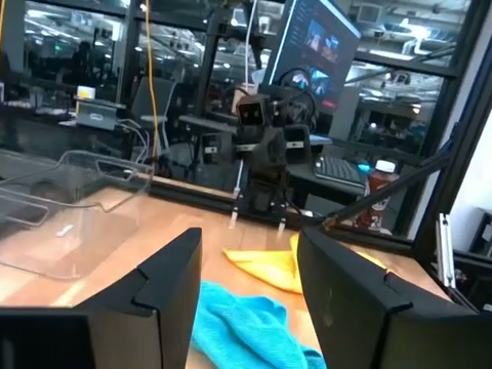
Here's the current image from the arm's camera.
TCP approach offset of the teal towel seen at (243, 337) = 17 cm.
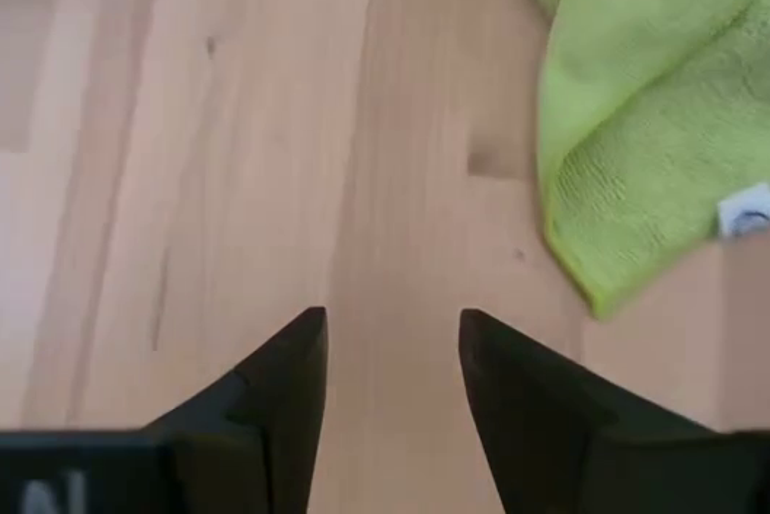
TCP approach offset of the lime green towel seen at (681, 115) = 9 cm.
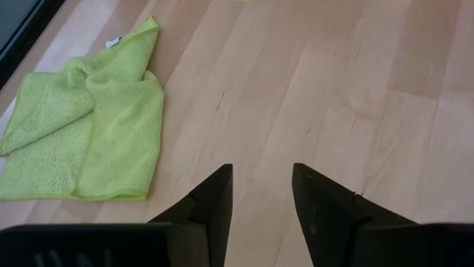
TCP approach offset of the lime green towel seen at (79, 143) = 17 cm.
